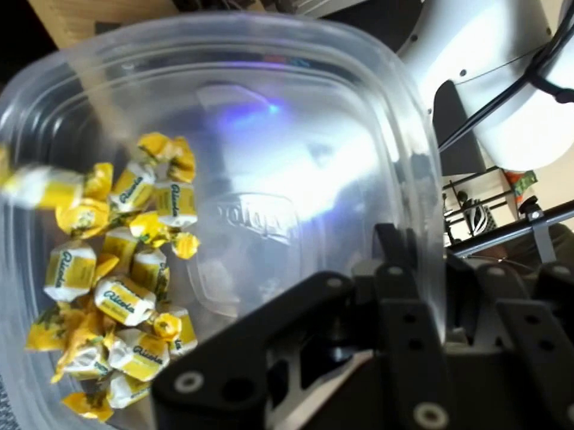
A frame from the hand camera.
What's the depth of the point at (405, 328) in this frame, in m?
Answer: ~0.093 m
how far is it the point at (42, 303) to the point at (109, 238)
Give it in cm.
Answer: ~4.3 cm
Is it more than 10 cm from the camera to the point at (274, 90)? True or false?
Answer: True
